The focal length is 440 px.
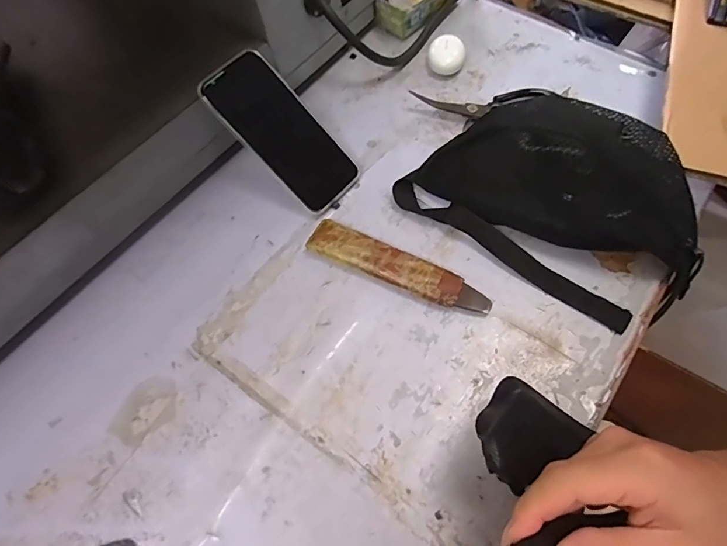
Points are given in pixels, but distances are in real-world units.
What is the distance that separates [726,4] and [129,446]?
30.18 inches

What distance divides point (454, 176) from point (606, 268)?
0.18 metres

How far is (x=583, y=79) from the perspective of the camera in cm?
52.6

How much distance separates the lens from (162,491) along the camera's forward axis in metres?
0.38

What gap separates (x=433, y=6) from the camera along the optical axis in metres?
0.58

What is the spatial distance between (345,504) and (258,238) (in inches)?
10.57

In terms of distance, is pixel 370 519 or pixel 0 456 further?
pixel 0 456

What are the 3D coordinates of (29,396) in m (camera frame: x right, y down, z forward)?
(-0.292, 0.109, 0.426)

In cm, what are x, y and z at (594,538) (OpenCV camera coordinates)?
(12.1, 13.8, 21.9)

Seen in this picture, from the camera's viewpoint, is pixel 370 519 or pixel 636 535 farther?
pixel 370 519

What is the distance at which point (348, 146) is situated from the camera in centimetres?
52.2

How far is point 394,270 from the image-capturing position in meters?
0.42

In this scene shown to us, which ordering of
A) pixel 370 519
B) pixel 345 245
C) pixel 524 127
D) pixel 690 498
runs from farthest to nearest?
pixel 345 245 > pixel 524 127 > pixel 370 519 > pixel 690 498

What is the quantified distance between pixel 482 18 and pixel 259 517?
0.64 m

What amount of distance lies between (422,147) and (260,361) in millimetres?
293

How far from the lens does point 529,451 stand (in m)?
0.27

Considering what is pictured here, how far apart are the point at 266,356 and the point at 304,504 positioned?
129mm

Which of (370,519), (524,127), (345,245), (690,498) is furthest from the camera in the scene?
(345,245)

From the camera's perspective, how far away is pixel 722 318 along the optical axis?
0.75m

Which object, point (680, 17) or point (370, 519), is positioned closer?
point (370, 519)

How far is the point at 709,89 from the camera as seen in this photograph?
1.377 ft

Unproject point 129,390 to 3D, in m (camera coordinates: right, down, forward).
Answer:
(-0.206, 0.105, 0.420)

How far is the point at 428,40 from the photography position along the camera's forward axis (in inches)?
22.74
